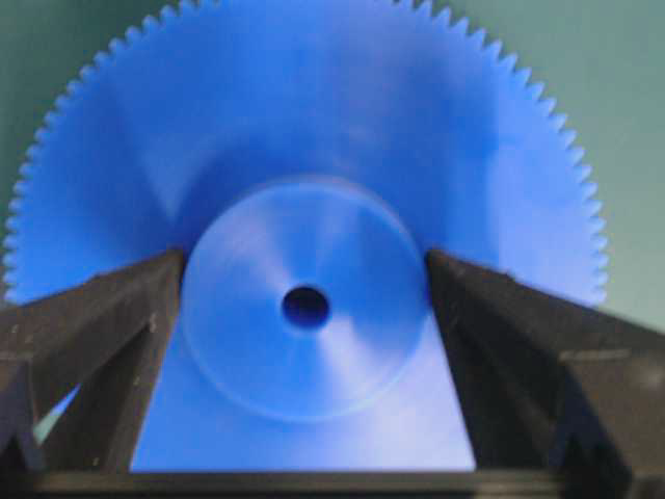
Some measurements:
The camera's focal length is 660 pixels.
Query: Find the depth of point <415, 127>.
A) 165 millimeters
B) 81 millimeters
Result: A
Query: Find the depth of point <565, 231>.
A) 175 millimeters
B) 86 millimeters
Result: A
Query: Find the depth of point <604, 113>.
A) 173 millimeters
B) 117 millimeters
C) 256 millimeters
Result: A
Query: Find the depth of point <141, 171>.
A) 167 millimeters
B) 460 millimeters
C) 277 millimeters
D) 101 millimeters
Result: A
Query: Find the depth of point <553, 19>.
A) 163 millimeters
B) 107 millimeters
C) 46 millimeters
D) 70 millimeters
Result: A
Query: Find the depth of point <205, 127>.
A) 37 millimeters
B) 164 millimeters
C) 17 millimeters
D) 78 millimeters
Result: B
